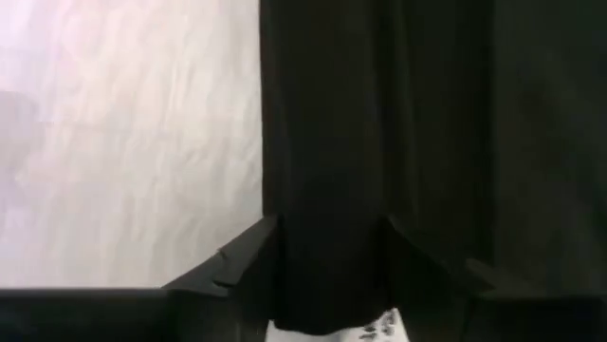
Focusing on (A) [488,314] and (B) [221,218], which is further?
(B) [221,218]

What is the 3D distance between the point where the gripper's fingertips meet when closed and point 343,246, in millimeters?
11

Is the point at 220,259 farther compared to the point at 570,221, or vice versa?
the point at 570,221

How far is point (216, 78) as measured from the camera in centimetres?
12.9

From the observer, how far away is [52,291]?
0.117 feet

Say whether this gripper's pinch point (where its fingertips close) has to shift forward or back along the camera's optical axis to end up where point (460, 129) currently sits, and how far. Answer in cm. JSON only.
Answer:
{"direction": "forward", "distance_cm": 2.6}

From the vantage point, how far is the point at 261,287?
0.08 m

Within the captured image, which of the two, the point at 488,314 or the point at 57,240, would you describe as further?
the point at 57,240

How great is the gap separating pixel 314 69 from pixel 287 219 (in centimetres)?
6.1

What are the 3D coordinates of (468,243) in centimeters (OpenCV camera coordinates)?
(6.8, 2.9, 12.7)

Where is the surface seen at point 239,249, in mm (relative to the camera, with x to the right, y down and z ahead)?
(-16, 19, 76)

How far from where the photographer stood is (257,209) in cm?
12.5

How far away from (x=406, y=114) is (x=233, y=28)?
8.2cm

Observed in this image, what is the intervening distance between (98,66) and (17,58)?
3.3cm

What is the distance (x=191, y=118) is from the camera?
5.02 inches

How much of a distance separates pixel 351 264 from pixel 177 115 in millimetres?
91

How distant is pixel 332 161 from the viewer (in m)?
0.12

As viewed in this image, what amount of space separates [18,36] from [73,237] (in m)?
0.09

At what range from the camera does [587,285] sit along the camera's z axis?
0.12 metres

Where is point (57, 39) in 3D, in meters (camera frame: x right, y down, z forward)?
(-0.103, -0.056, 0.128)

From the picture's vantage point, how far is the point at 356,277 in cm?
11.4

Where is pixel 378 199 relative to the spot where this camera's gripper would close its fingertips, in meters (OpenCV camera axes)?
(0.019, -0.008, 0.012)

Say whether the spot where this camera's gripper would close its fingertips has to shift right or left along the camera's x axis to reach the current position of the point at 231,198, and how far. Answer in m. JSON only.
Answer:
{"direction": "left", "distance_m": 0.039}

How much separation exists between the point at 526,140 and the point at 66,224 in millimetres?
195

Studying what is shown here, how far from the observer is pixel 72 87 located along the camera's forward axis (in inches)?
4.98
